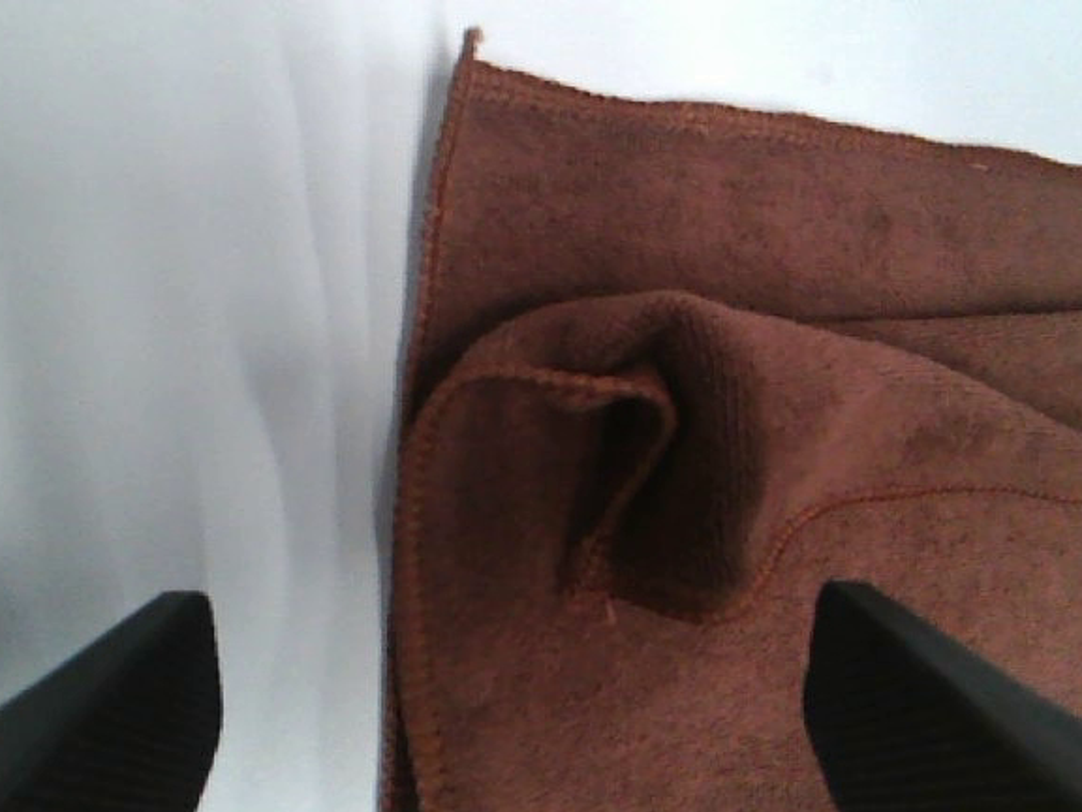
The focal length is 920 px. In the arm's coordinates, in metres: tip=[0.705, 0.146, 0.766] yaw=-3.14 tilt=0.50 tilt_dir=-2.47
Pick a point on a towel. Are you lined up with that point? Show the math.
Towel: pixel (742, 358)
Spot straight below the gripper: (413, 583)
Gap right in the picture ≈ 0.047 m
Gap up in the picture ≈ 0.039 m
Picture right, in the arm's axes = (cos(yaw), sin(yaw)) = (cos(-3.14), sin(-3.14)) = (-1.000, -0.002)
Picture up, in the arm's axes = (-sin(yaw), cos(yaw)) = (0.002, -1.000)
Move = gap right × picture right + gap up × picture up = 0.047 × (-1.000, -0.002) + 0.039 × (0.002, -1.000) = (-0.047, -0.039) m
New position = tip + move = (0.705, 0.146) + (-0.047, -0.039) = (0.658, 0.107) m
Length of the move = √((-0.047)² + (-0.039)²) = 0.061 m
Lined up (within 0.02 m)? 0.061 ≥ 0.02, so no
